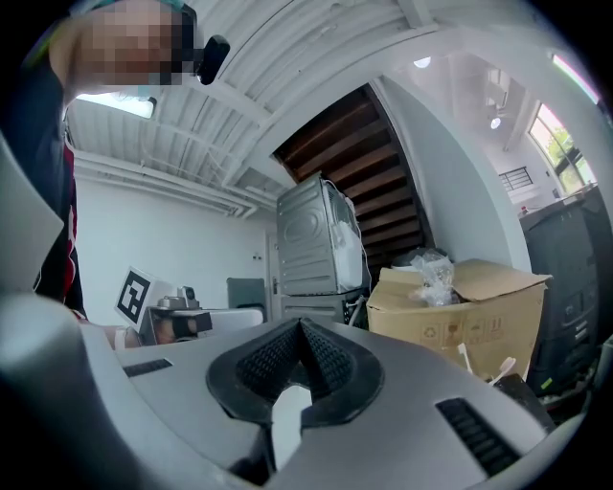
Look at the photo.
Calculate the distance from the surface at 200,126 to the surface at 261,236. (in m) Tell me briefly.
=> About 2.093 metres.
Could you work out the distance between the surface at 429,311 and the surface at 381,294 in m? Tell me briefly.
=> Best guess: 0.314 metres.
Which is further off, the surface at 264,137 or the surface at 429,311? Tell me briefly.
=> The farther one is the surface at 264,137.
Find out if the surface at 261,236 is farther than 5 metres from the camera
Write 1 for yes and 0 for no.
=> 0
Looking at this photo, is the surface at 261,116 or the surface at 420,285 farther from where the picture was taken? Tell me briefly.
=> Looks like the surface at 261,116.
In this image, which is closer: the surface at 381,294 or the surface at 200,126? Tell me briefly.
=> The surface at 381,294 sits closer.
